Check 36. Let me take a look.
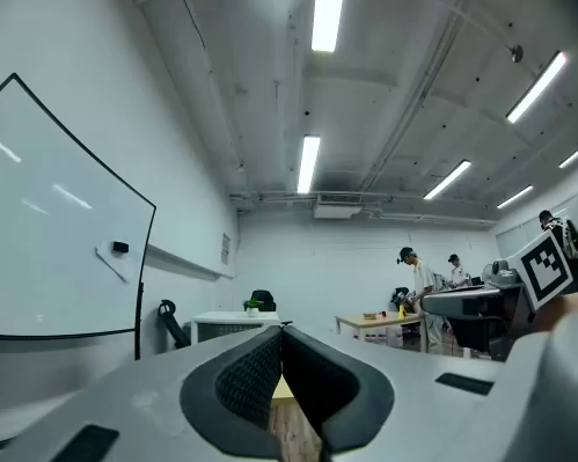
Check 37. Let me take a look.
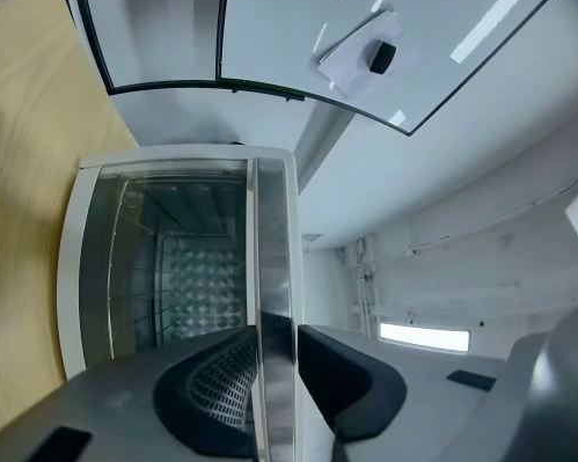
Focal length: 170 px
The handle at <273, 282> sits 0.12 m from the camera.
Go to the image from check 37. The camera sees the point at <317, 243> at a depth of 2.95 m.
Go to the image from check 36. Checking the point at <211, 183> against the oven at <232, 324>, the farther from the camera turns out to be the point at <211, 183>.
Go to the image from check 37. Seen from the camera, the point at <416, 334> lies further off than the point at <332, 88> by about 0.93 m.
